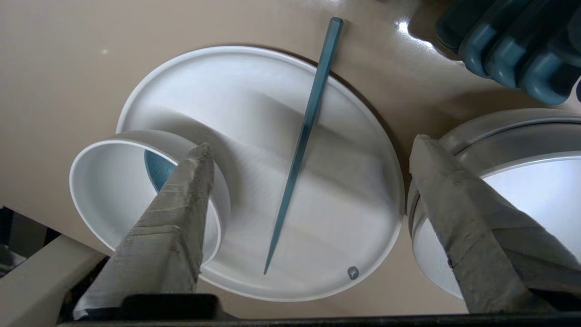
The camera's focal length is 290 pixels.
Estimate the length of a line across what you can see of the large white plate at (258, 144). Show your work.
Actual size ≈ 23.4 cm
Edges: (202, 49), (344, 290)
Apparent size = √((344 - 202)² + (290 - 49)²) = 280 px
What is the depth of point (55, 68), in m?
0.25
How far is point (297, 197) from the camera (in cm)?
24.7
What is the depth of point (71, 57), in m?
0.24
